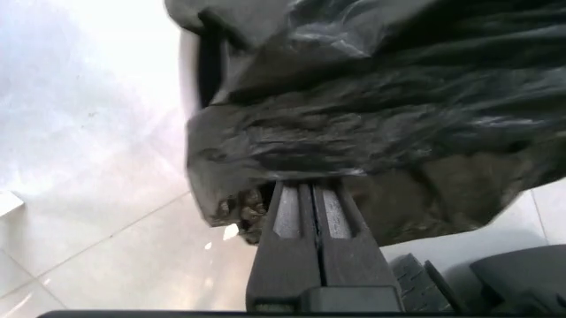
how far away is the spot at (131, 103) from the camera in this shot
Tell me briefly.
Depth: 40.3cm.
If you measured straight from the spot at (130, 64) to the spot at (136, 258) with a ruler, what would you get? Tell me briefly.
~31.3cm
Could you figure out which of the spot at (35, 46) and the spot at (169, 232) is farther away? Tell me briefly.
Looks like the spot at (169, 232).
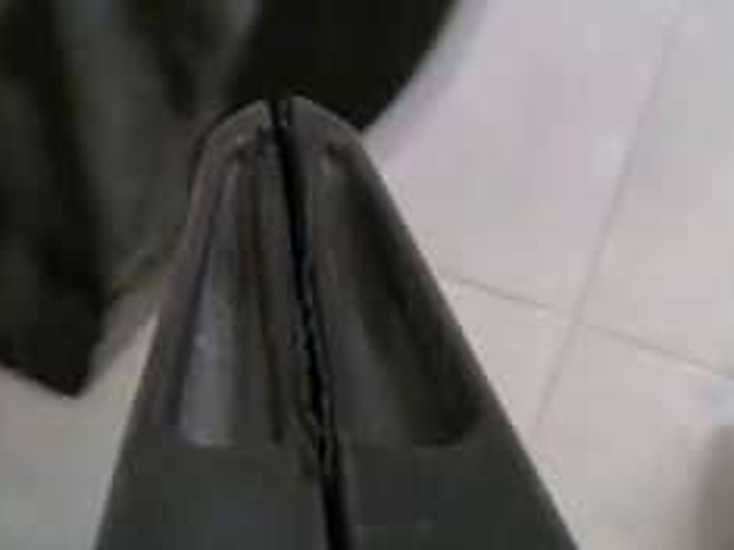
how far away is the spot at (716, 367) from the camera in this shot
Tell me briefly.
Depth: 55.3cm.
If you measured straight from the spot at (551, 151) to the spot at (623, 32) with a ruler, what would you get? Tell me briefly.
~7.3cm
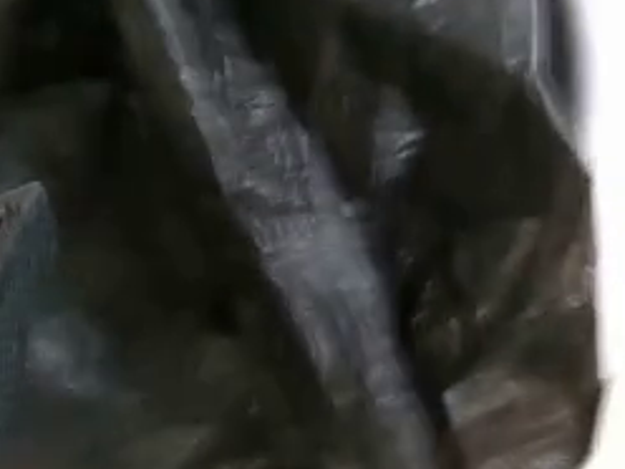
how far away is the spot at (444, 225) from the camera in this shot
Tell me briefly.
Depth: 18.0cm.
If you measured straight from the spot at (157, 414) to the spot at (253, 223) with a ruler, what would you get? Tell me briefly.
~5.8cm
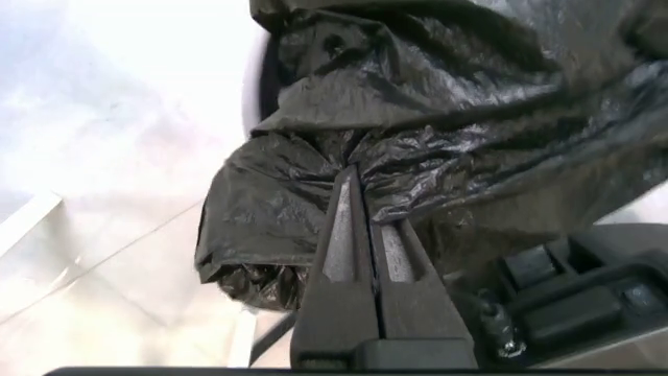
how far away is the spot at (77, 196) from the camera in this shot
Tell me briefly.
Depth: 50.3cm.
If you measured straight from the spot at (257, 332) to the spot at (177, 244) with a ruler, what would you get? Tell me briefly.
~24.7cm
